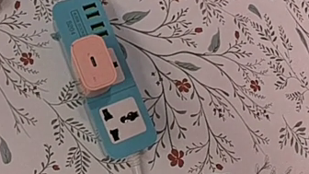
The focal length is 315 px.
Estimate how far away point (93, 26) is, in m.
0.299
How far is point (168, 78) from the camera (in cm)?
32.6
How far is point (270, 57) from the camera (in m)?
0.354
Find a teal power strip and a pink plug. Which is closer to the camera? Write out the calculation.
Teal power strip: at (111, 102), depth ≈ 27.9 cm
Pink plug: at (96, 61), depth ≈ 24.2 cm
Comparison: 24.2 < 27.9
Answer: pink plug
